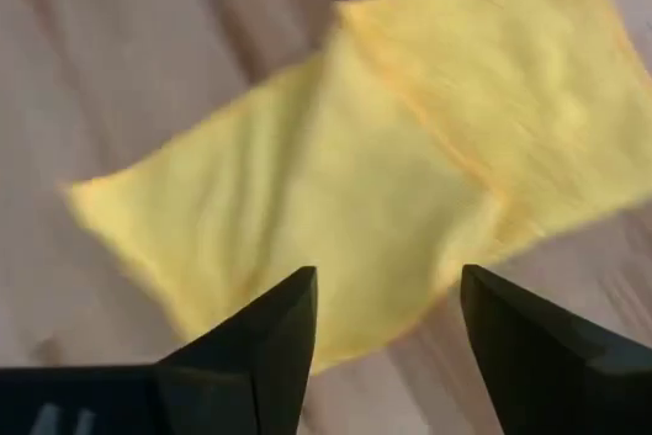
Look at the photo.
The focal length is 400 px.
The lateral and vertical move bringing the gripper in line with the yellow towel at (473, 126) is 2.0in right and 1.0in up.
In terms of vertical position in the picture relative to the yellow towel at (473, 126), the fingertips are further down.
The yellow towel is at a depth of 8.3in.
